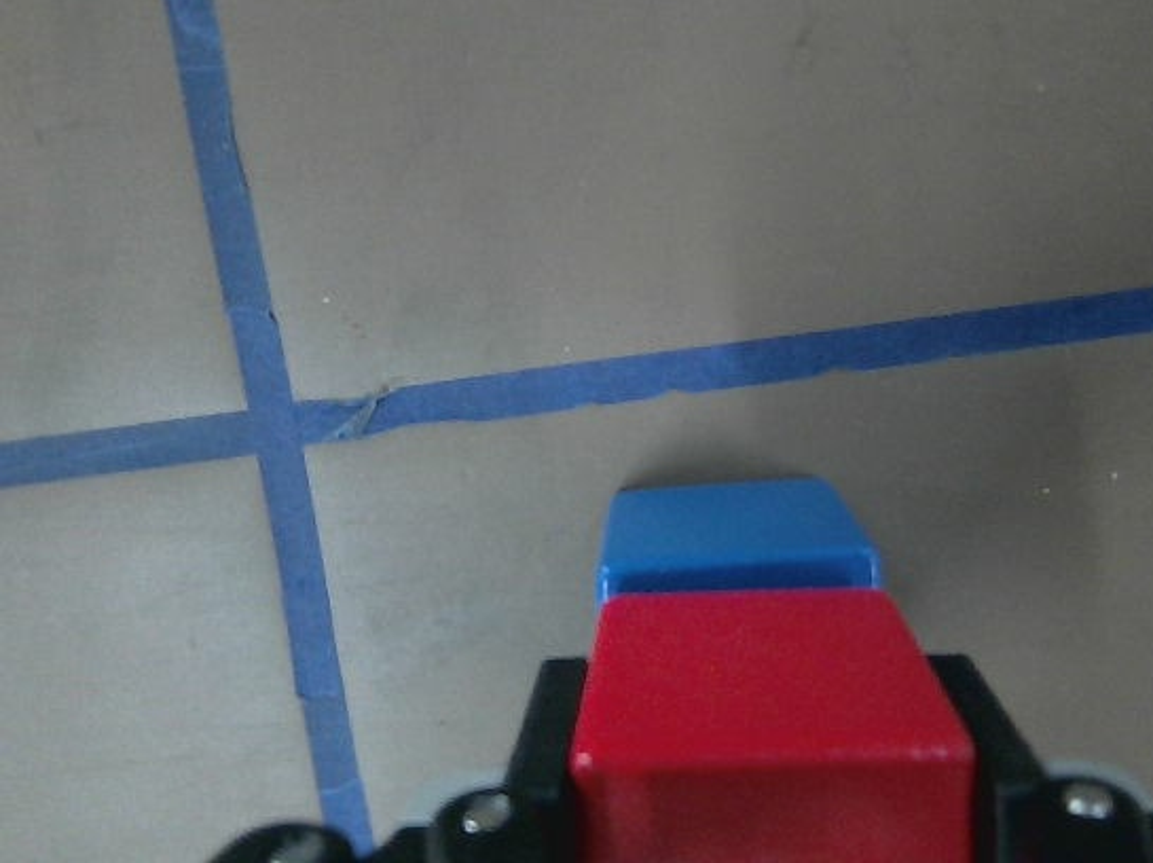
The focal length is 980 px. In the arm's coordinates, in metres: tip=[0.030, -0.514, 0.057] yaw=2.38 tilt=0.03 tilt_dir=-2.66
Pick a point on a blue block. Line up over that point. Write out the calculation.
Blue block: at (737, 536)
Where the gripper would land: (755, 716)
Offset right in the image: about -0.002 m
Offset up in the image: about 0.023 m
Image right, in the arm's axes = (cos(yaw), sin(yaw)) = (cos(2.38), sin(2.38)) = (-0.724, 0.690)
Image up, in the arm's axes = (-sin(yaw), cos(yaw)) = (-0.690, -0.724)
Move = offset right * image right + offset up * image up = -0.002 * (-0.724, 0.690) + 0.023 * (-0.690, -0.724) = (-0.014, -0.018) m
New position = tip + move = (0.030, -0.514) + (-0.014, -0.018) = (0.016, -0.532) m
Length of the move = sqrt((-0.014)^2 + (-0.018)^2) = 0.023 m
Lined up before the move (within 0.02 m)? 0.023 >= 0.02, so no
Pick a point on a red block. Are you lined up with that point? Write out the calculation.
Red block: at (762, 715)
Where the gripper would land: (755, 716)
Offset right in the image: about -0.002 m
Offset up in the image: about 0.016 m
Image right, in the arm's axes = (cos(yaw), sin(yaw)) = (cos(2.38), sin(2.38)) = (-0.724, 0.690)
Image up, in the arm's axes = (-sin(yaw), cos(yaw)) = (-0.690, -0.724)
Move = offset right * image right + offset up * image up = -0.002 * (-0.724, 0.690) + 0.016 * (-0.690, -0.724) = (-0.010, -0.013) m
New position = tip + move = (0.030, -0.514) + (-0.010, -0.013) = (0.020, -0.527) m
Length of the move = sqrt((-0.010)^2 + (-0.013)^2) = 0.016 m
Lined up (within 0.02 m)? 0.016 < 0.02, so yes
